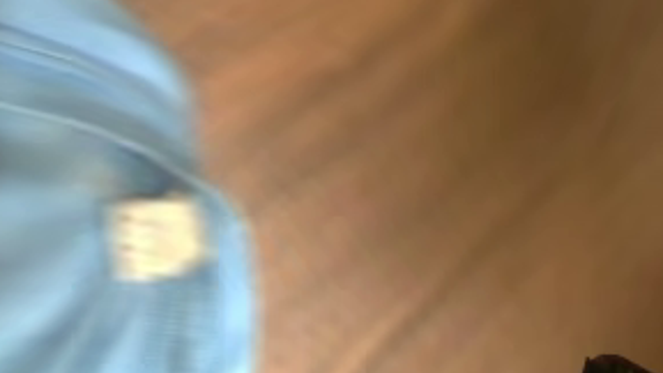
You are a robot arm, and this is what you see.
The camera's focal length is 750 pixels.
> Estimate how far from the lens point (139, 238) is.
0.192 m from the camera.
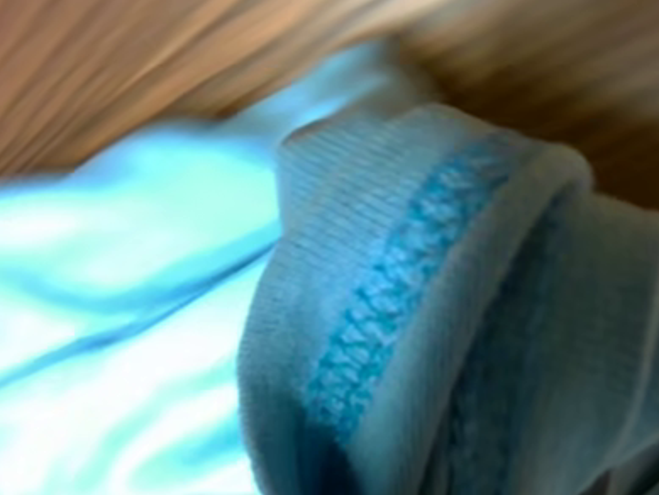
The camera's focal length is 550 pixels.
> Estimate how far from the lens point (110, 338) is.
0.217 m from the camera.
